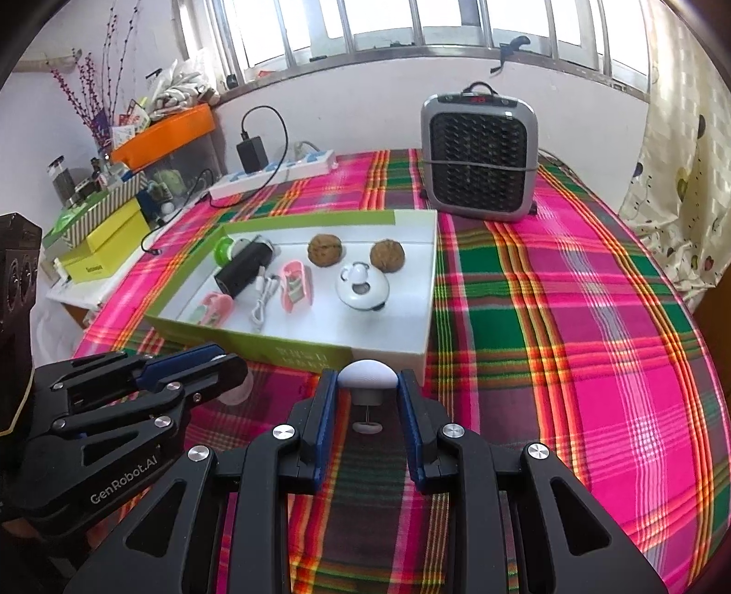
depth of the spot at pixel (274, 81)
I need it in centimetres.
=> Maybe 47.7 centimetres.
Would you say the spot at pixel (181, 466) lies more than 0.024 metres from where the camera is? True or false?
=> true
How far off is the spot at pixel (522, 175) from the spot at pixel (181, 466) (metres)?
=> Roughly 0.302 metres in a straight line.
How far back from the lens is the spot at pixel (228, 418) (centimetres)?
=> Looks like 16.1 centimetres.
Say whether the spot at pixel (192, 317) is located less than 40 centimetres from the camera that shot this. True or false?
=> true
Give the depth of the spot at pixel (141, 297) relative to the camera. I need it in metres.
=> About 0.290 metres from the camera.
